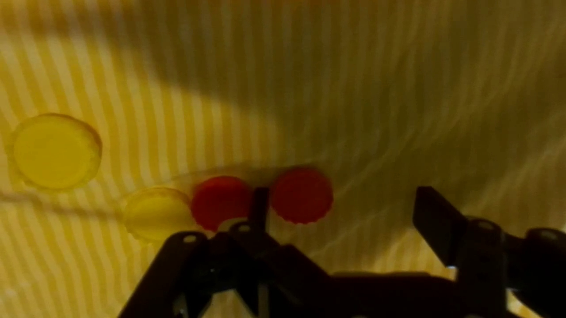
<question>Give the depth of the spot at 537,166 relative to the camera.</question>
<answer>6.1in</answer>
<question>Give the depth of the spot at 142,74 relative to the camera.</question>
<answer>5.3in</answer>
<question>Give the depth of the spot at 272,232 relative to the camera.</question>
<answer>6.6in</answer>
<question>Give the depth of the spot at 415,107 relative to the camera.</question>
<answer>5.9in</answer>
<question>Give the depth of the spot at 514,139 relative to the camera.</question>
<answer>6.1in</answer>
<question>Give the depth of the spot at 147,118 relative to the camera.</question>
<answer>5.5in</answer>
